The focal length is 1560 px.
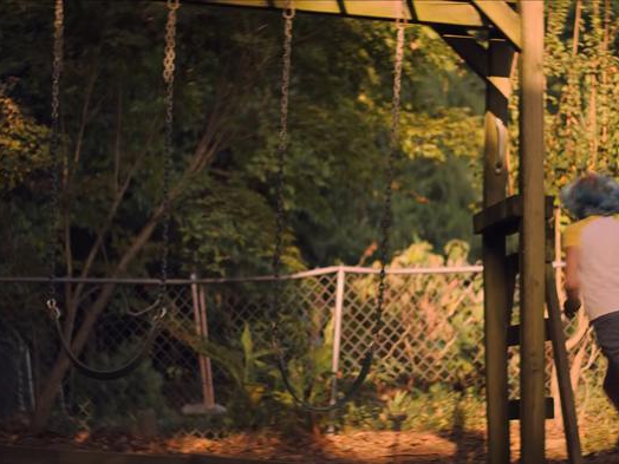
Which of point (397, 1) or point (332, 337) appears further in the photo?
point (332, 337)

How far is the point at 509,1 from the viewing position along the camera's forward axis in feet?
27.1

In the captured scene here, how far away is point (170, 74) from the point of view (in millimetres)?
8407

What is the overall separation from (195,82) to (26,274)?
2.71 meters

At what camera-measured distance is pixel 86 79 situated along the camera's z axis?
14.6 meters

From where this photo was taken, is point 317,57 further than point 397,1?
Yes

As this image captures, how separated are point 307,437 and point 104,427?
223 cm

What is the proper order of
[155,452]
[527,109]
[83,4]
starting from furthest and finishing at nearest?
1. [83,4]
2. [155,452]
3. [527,109]

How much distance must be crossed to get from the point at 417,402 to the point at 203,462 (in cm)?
395

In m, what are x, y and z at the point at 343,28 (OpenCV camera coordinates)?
(0.30, -1.84, 14.13)

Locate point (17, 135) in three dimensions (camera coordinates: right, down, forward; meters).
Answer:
(-2.72, -0.90, 14.70)

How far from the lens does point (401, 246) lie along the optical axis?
2433 centimetres

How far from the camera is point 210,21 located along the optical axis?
1405 centimetres

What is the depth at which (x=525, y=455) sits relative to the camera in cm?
754

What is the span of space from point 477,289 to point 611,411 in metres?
3.07

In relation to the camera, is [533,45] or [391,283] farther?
[391,283]

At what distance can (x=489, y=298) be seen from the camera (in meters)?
8.22

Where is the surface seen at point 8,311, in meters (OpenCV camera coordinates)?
(-2.88, 0.76, 15.16)

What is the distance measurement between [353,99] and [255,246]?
1910 mm

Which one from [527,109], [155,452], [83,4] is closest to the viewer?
[527,109]

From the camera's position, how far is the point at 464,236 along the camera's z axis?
24.9m

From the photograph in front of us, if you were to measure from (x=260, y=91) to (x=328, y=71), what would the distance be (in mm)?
785

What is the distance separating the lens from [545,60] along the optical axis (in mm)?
12506
